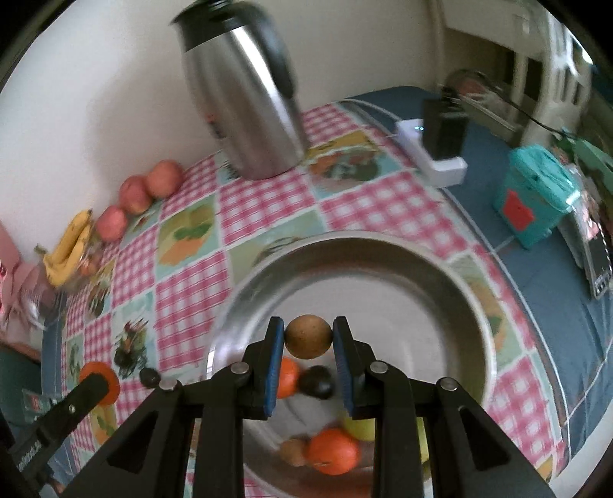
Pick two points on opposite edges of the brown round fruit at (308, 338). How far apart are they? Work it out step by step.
Actual span ~ 2.4 cm
Edges: (308, 314), (308, 359)
Span in pixels = 359 - 314 = 45 px
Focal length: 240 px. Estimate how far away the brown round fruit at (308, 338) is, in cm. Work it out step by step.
Depth = focal length * actual span / span in pixels = 240 * 2.4 / 45 = 12.8 cm
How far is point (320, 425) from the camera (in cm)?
16.0
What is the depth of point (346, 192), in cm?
26.1
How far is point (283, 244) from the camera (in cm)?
24.9
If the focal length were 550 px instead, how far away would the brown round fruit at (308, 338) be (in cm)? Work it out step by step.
Depth = focal length * actual span / span in pixels = 550 * 2.4 / 45 = 29.3 cm
